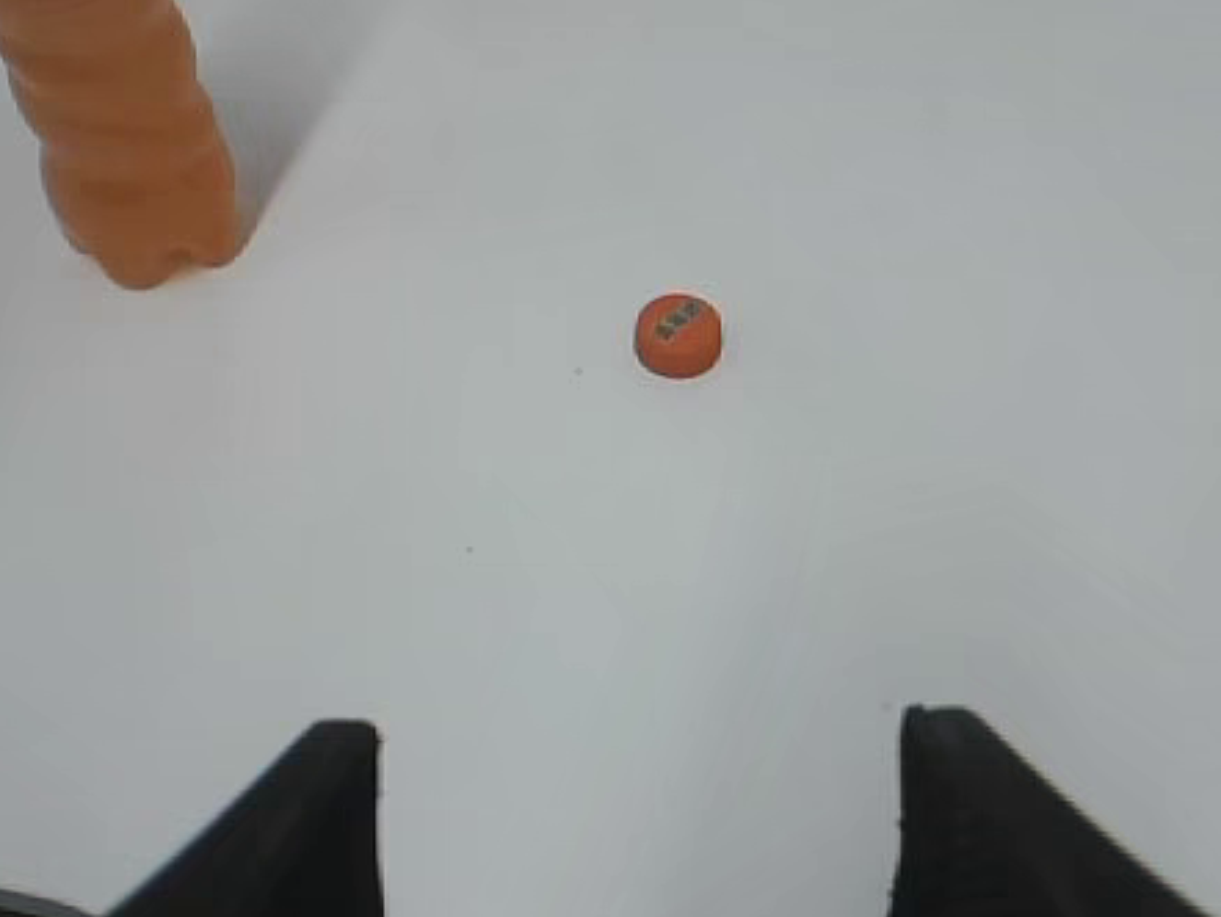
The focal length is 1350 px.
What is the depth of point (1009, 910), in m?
0.090
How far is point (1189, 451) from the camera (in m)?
0.433
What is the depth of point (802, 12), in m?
0.571
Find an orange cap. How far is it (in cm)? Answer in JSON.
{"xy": [675, 327], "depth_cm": 43.8}
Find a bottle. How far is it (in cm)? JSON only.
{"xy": [87, 29], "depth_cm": 38.4}
